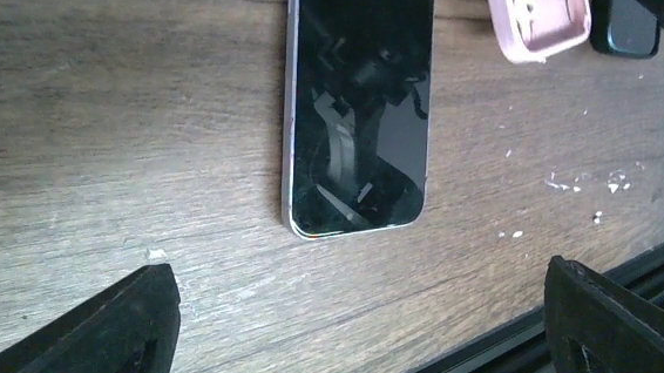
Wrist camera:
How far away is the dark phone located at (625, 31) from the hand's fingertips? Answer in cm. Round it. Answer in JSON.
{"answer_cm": 29}
